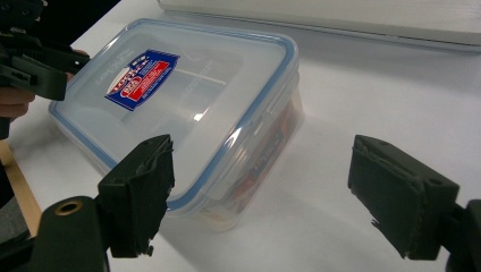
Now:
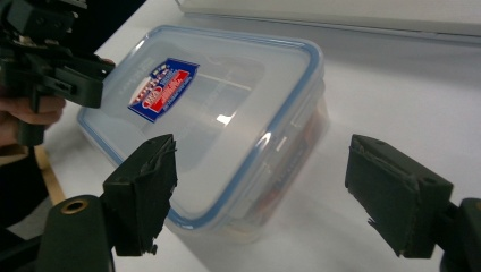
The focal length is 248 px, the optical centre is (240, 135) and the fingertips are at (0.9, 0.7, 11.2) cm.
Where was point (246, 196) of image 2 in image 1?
[224, 178]
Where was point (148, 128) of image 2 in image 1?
[127, 117]
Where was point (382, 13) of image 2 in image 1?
[352, 17]
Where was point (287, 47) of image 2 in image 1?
[265, 40]
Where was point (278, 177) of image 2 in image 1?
[255, 164]
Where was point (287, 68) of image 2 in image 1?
[264, 60]
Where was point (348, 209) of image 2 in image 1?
[326, 201]
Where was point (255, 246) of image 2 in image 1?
[232, 234]
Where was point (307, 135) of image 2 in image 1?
[283, 125]
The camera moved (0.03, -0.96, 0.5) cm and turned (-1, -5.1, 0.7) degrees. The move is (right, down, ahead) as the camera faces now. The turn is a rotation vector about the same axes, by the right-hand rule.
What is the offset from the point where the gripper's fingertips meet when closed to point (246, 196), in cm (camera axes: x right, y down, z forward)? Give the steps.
Same point in image 1: (224, 178)
Lens distortion: small
Without the rotation = (224, 178) rotated by (1, 5.1, -0.7) degrees = (247, 174)
Shift in y = 174 - 196 = -22 px
Pixels from centre = 174 - 135 = 39 px
Depth = (focal length * move down - pixels from centre * move ahead) / shift = (248 * (-0.96) - 39 * 0.5) / (-22) = (-238.08 - 19.5) / (-22) = -257.58 / (-22) = 11.7 cm
Right of the camera = (x - centre x) * depth / focal length = (246 - 240) * 11.7 / 248 = 0.3 cm
Down from the camera = (y - centre y) * depth / focal length = (196 - 135) * 11.7 / 248 = 2.9 cm
Offset = (right, down, depth) - fingertips = (0.3, 2.9, 11.7) - (0.9, 0.7, 11.2) = (-0.6, 2.2, 0.5) cm
Between the fingers? no
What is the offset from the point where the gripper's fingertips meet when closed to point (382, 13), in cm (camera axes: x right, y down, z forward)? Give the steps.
Same point in image 1: (352, 17)
Lens distortion: small, but the parallax is too slight for a reliable depth
Estimated depth: about 20.0 cm
Right of the camera: about 11.7 cm
Down from the camera: about -10.0 cm
Offset = (right, down, depth) - fingertips = (11.7, -10.0, 20.0) - (0.9, 0.7, 11.2) = (10.8, -10.7, 8.8) cm
Between the fingers? no
